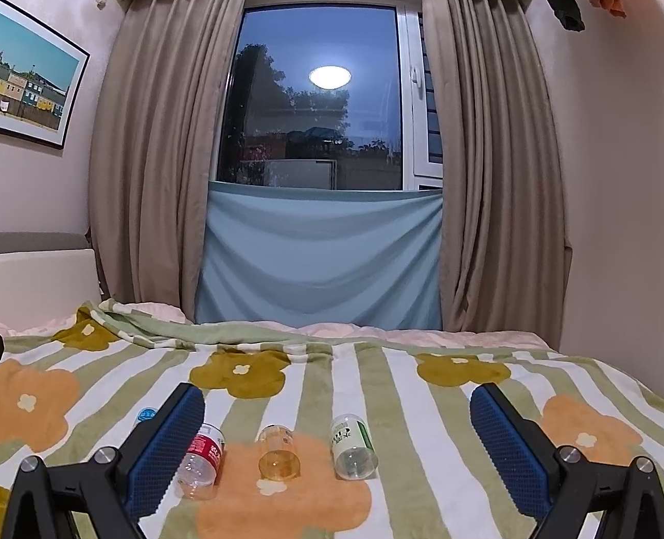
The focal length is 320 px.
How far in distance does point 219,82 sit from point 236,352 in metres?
1.077

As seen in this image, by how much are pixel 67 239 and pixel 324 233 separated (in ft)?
3.655

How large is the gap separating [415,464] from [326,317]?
0.946m

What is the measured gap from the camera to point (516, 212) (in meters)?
1.160

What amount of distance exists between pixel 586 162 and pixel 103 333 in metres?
1.800

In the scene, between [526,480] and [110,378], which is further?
[110,378]

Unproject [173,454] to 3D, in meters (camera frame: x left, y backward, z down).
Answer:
(0.049, -0.076, 0.055)

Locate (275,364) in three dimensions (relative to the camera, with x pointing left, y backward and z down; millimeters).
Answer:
(142, -764, 236)

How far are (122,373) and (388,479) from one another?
0.630 metres

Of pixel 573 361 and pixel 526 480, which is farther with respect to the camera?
pixel 573 361

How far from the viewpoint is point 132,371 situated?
0.626 metres

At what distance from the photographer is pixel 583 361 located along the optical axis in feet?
1.989

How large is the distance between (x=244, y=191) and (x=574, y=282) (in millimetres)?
1429

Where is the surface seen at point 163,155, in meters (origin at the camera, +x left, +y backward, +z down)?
(0.663, -1.077, -0.465)

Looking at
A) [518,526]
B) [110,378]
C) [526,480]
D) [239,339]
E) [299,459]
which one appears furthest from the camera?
[239,339]

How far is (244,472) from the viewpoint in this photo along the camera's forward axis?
0.387 meters

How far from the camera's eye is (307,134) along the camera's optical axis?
4.398ft

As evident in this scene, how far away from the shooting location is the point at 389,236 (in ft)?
4.333

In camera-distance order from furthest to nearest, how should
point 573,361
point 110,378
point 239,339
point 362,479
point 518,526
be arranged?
1. point 239,339
2. point 573,361
3. point 110,378
4. point 362,479
5. point 518,526

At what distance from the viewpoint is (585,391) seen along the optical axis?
0.507 m

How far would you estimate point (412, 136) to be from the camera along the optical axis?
130.7 cm

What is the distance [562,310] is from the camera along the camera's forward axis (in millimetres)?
1086
